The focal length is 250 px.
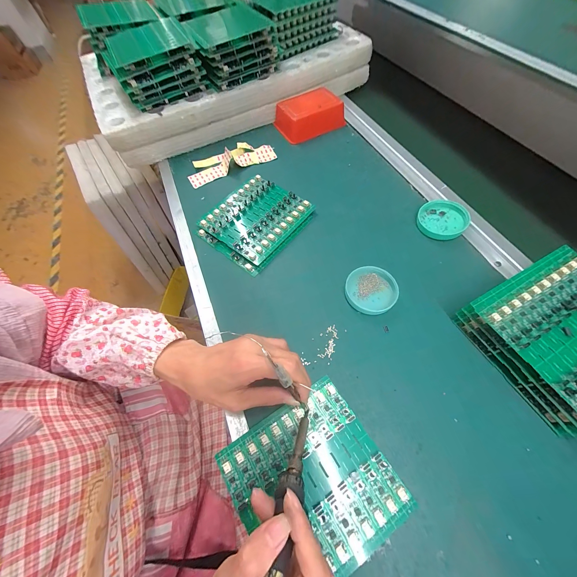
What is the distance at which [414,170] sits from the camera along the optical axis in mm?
426

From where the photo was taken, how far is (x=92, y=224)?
5.376 feet

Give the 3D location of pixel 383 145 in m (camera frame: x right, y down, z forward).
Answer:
(0.181, -0.273, 0.469)

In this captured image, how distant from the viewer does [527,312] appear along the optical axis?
0.25m

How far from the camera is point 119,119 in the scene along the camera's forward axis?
1.432 ft

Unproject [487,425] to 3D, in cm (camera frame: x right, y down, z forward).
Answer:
(20.1, 13.8, 24.8)

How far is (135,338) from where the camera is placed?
259 millimetres

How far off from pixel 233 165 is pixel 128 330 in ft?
1.12

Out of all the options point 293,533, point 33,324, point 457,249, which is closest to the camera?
point 293,533

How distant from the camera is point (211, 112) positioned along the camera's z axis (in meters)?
0.46

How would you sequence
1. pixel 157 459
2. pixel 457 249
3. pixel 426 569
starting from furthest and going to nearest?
pixel 457 249 > pixel 157 459 > pixel 426 569

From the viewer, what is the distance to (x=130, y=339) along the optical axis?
0.846 feet

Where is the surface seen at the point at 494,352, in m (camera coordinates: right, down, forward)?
(0.222, 0.069, 0.264)

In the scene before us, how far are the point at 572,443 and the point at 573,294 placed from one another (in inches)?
5.66

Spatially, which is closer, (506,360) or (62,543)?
(62,543)

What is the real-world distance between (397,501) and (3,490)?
0.30 metres

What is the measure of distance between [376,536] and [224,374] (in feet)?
0.63

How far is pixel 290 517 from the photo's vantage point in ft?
0.54

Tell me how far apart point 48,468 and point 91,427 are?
6.0cm

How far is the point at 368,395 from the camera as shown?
0.27m

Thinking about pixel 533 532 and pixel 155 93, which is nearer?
pixel 533 532

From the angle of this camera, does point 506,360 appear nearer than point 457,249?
Yes

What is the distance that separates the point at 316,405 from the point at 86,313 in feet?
0.92
